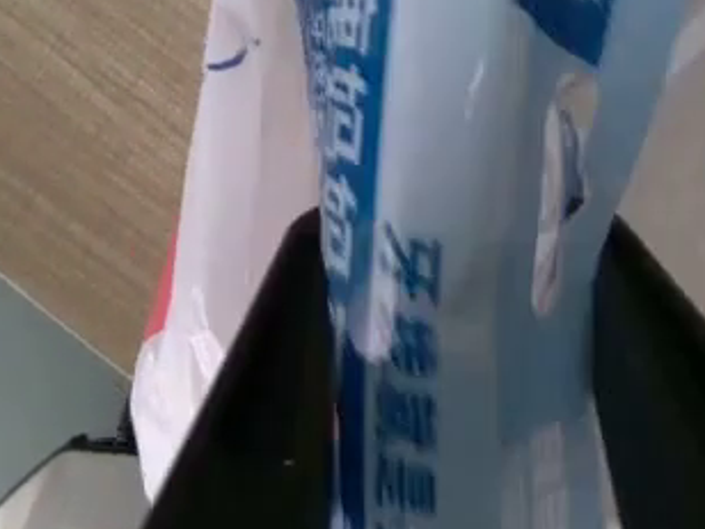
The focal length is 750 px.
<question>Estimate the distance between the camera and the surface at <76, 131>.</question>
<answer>24.3 cm</answer>
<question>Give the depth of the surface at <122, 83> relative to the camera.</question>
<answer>24.1 cm</answer>
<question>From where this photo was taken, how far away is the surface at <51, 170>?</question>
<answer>24.4 cm</answer>
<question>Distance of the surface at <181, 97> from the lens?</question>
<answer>23.8 cm</answer>
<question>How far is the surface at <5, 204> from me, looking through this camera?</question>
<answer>24.5 cm</answer>
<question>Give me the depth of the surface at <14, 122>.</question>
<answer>24.6 cm</answer>
